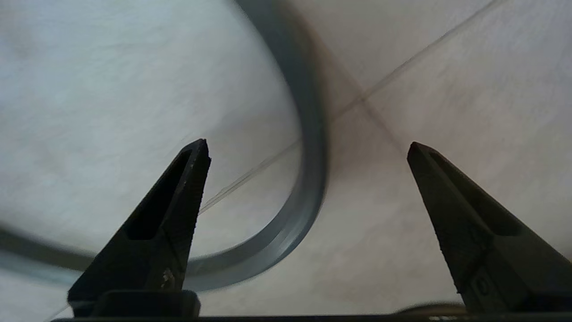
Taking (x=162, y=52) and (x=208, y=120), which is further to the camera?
(x=208, y=120)

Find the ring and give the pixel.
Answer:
(290, 227)

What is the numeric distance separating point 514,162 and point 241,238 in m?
0.165

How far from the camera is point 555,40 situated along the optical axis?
0.107m

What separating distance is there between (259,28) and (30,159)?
142 millimetres

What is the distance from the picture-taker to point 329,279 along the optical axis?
23.6 centimetres

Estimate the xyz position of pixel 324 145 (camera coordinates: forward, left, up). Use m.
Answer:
(0.144, -0.018, 0.008)

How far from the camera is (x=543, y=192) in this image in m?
0.162

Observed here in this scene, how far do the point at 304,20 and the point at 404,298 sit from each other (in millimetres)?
251

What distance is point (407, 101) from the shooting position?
12.6 cm

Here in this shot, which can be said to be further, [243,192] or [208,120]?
[243,192]

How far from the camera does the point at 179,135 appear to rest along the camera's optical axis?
14.0cm

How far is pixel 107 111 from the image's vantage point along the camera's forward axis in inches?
5.15

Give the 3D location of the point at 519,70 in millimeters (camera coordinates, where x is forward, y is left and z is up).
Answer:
(114, -93, 37)

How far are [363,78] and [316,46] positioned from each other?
0.079 ft

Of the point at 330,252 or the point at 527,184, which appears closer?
the point at 527,184

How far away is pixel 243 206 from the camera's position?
0.576ft

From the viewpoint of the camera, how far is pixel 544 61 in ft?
0.366
